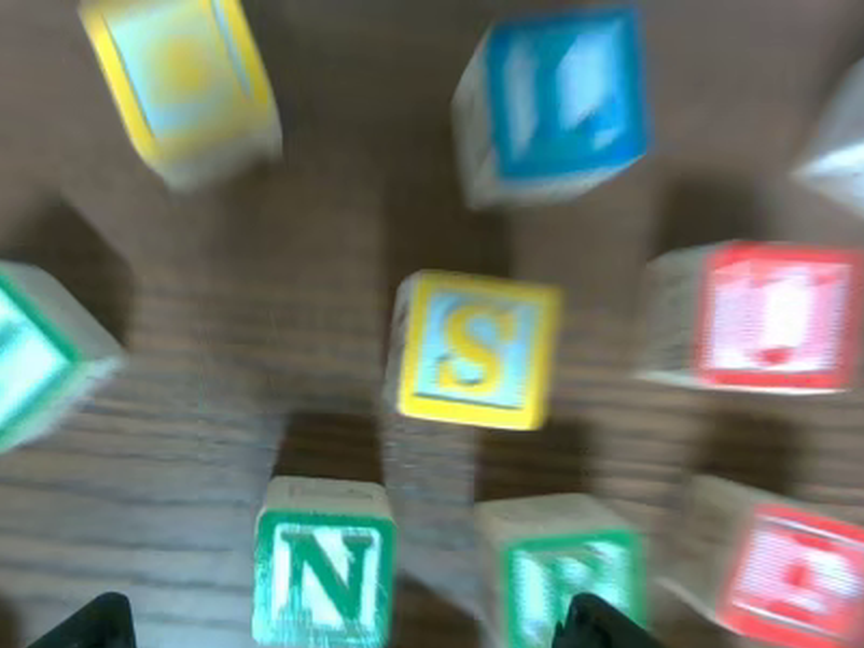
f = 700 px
For the yellow cube at x=175, y=44 to end up at the block at x=472, y=330, does it shift right or left?

right

Is the block at x=472, y=330 more than 0.07 metres wide from edge to edge?

no

Against the yellow cube at x=175, y=44, is the block at x=472, y=330 down or up in the picture?

down

